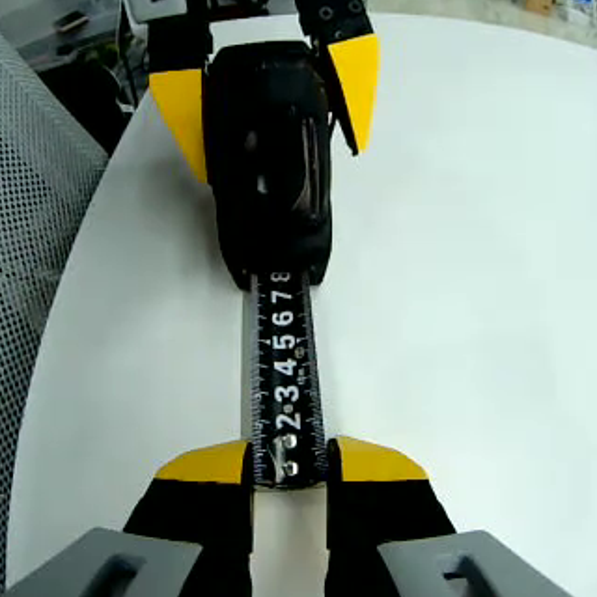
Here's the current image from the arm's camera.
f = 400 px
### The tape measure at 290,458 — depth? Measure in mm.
110 mm

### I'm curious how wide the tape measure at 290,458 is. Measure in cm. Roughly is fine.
2 cm

